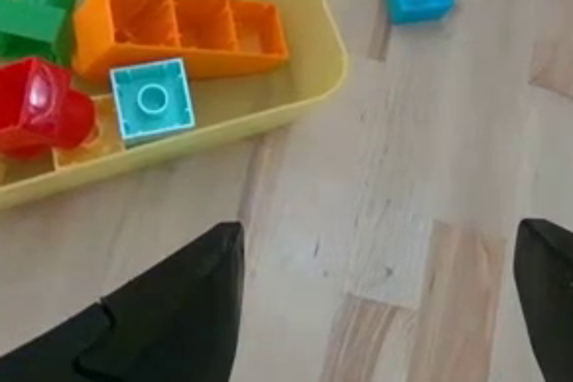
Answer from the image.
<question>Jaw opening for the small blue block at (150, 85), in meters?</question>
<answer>0.032m</answer>
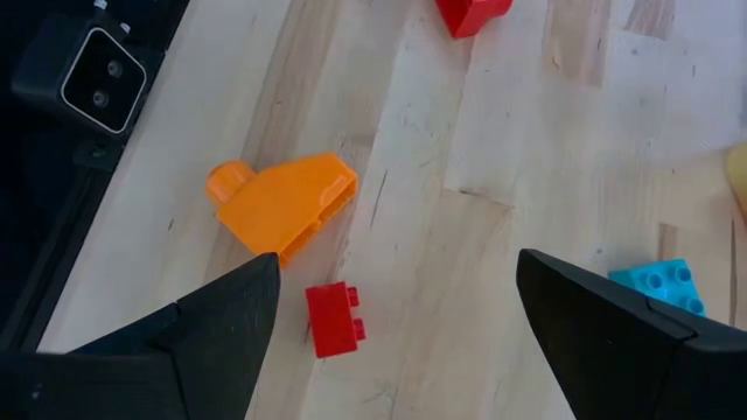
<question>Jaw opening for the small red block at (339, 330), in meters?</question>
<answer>0.019m</answer>
